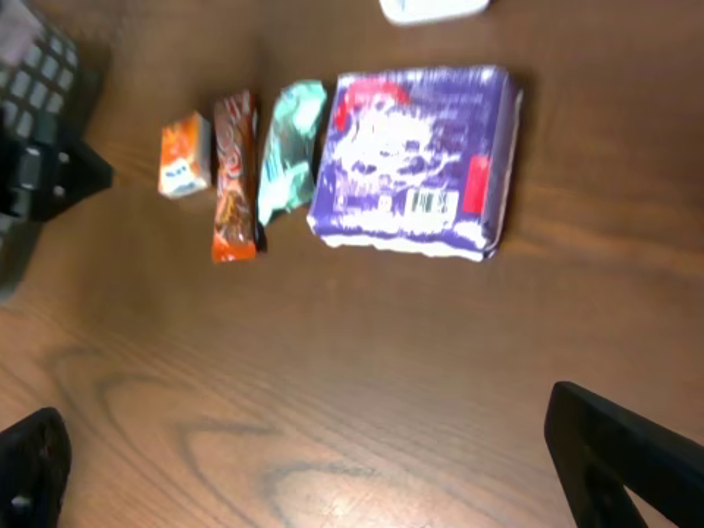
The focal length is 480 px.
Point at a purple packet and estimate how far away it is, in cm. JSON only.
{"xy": [415, 169], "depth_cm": 31.4}
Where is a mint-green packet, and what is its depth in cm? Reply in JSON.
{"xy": [288, 185], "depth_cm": 38.2}
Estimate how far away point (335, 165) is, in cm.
34.5
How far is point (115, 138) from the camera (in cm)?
56.6
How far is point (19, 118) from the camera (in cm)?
51.7
